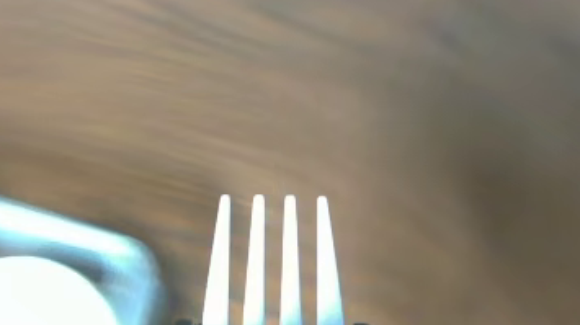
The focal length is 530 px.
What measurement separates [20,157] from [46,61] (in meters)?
0.08

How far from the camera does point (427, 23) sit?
416mm

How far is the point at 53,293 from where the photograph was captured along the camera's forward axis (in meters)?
0.28

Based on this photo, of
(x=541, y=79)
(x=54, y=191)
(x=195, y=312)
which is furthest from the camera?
(x=541, y=79)

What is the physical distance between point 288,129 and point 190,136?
71 mm

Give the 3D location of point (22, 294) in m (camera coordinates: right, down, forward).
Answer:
(-0.145, 0.072, 0.278)

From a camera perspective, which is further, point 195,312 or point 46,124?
point 46,124

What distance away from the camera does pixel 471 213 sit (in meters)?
0.36

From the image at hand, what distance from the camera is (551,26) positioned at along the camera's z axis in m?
0.41

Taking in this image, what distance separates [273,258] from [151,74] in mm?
169

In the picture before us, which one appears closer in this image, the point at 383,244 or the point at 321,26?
the point at 383,244

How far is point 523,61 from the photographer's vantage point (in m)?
0.41

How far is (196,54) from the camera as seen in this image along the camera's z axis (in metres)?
0.41

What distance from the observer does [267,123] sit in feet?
1.27

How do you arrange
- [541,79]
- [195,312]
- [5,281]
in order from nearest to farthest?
1. [5,281]
2. [195,312]
3. [541,79]

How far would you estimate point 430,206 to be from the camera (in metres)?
0.37

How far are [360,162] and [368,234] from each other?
5.2 centimetres

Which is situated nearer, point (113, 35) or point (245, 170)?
point (245, 170)

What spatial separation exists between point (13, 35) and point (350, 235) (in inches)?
12.10

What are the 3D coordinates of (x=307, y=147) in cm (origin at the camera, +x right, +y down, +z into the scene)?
(1.2, -1.0, 38.1)

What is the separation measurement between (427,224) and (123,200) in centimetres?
21.0

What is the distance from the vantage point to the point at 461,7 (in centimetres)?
42.1

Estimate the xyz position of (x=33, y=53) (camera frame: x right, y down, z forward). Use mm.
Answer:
(-202, -86, 409)
